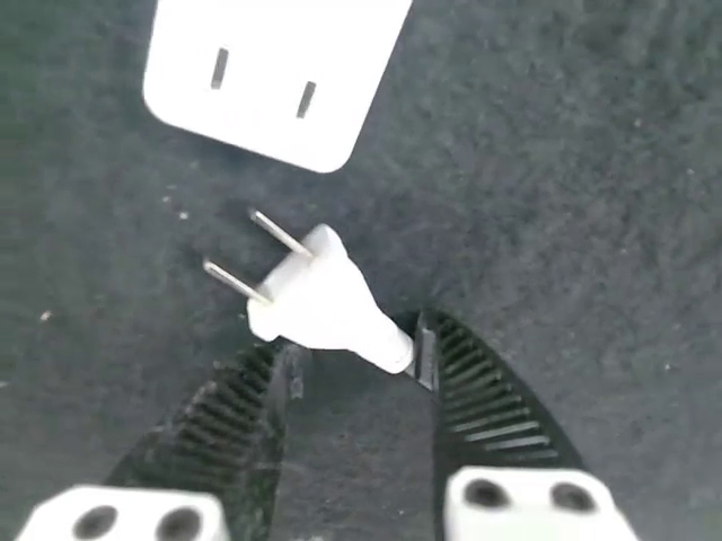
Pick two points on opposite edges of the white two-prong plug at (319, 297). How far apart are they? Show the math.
Physical size ~ 2.5 cm
Endpoints: (265, 339), (358, 268)
Size in pixels = sqrt((358 - 265)**2 + (339 - 268)**2) = 117 px
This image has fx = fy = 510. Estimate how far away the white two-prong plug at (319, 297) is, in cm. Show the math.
Depth = focal length * physical size / size in pixels = 510 * 2.5 / 117 = 10.9 cm
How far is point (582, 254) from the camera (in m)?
0.12
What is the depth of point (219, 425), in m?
0.09
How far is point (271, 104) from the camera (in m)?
0.08
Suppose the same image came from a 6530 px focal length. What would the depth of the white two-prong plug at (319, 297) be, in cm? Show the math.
Depth = focal length * physical size / size in pixels = 6530 * 2.5 / 117 = 139.5 cm
